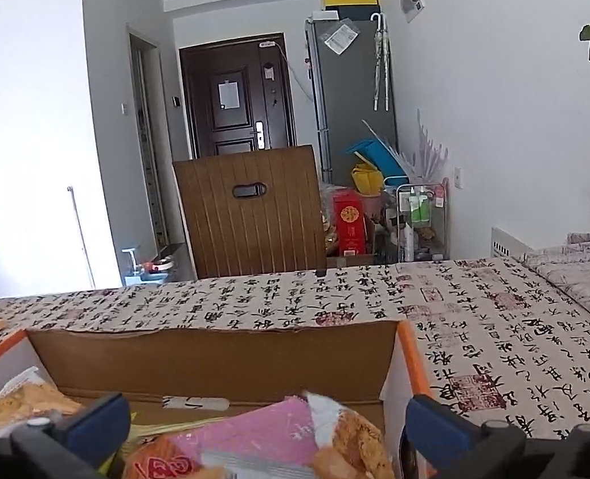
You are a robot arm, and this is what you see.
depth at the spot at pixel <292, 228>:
1.16m
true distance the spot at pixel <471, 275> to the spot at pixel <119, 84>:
3.09m
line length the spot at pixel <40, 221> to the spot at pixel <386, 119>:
2.51m
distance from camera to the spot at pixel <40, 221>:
2.57m
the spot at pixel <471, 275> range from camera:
0.54m
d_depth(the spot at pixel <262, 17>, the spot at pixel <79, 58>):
1.88m
